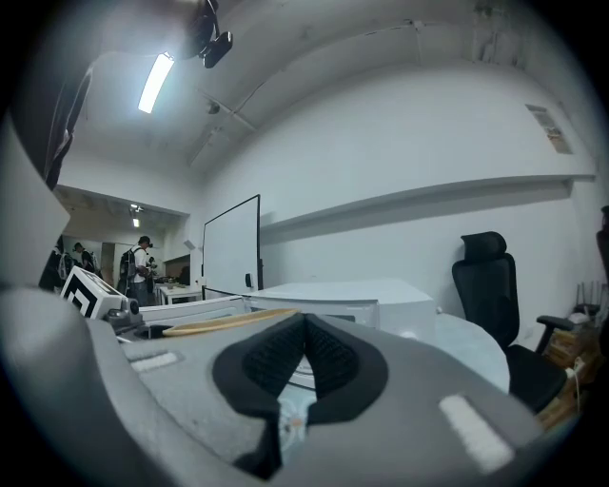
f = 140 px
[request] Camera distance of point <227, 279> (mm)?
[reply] 1338 mm
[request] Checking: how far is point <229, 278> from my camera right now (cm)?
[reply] 132.0 cm
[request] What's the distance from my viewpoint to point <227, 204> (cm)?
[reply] 179.7 cm
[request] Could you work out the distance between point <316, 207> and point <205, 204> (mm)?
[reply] 2306 mm
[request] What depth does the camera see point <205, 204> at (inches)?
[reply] 89.8 in
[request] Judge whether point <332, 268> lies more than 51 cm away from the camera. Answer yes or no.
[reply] yes
